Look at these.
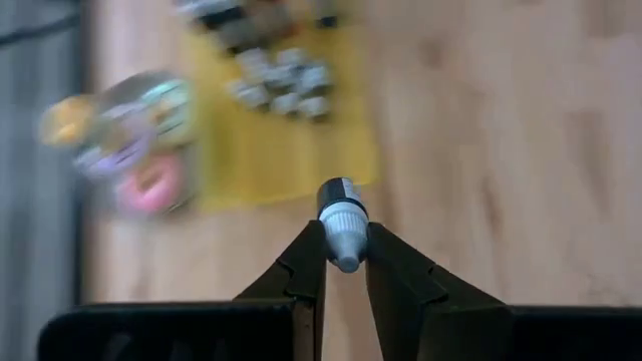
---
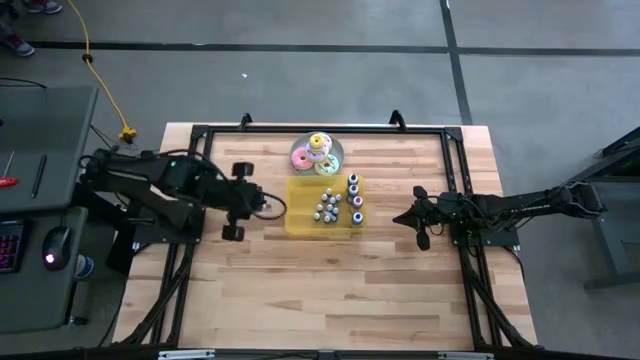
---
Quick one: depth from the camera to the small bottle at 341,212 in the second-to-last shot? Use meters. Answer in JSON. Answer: {"value_m": 0.104}
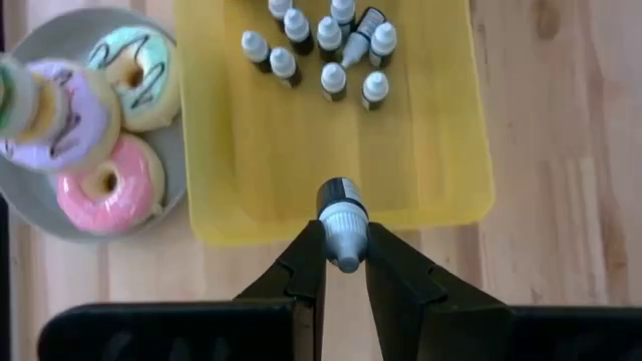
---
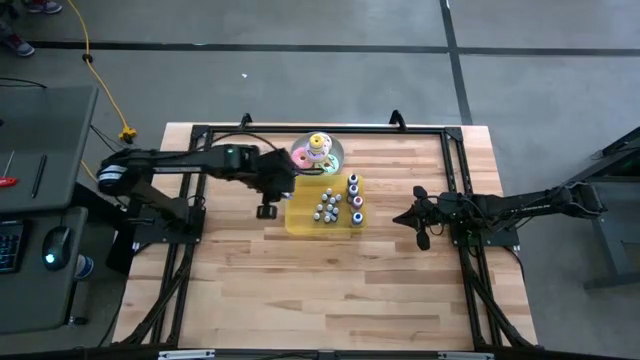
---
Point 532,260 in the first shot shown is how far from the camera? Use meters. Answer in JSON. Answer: {"value_m": 0.316}
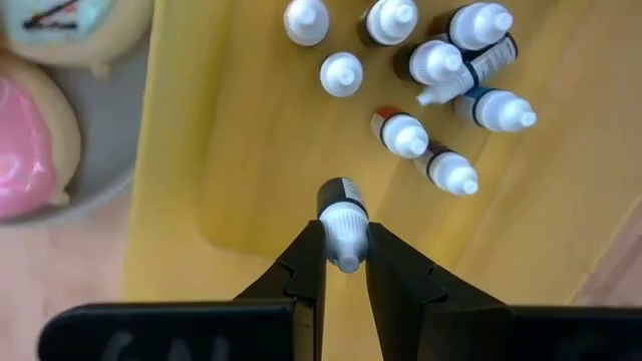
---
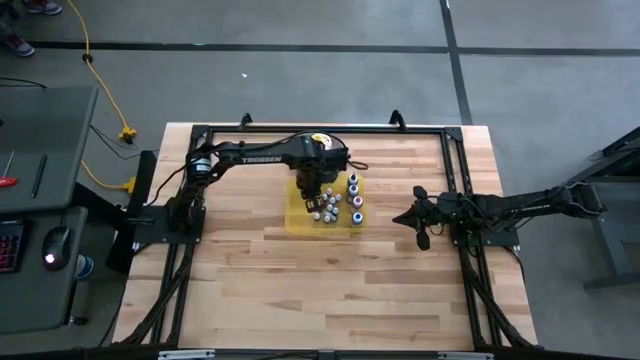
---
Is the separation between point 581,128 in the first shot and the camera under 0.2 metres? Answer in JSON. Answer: {"value": false}
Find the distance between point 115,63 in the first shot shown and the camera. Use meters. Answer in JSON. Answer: {"value_m": 0.461}
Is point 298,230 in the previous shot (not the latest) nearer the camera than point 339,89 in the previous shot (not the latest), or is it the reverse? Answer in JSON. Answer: {"value": "point 339,89 in the previous shot (not the latest)"}
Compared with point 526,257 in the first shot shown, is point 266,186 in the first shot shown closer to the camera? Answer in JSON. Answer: {"value": false}
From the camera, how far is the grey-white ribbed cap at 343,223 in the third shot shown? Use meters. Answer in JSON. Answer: {"value_m": 0.101}
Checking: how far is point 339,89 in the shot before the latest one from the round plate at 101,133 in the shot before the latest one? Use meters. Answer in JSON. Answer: {"value_m": 0.124}
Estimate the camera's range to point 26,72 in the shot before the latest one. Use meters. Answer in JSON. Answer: {"value_m": 0.135}
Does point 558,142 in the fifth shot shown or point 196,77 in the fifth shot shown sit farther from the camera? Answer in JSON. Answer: {"value": "point 558,142 in the fifth shot shown"}
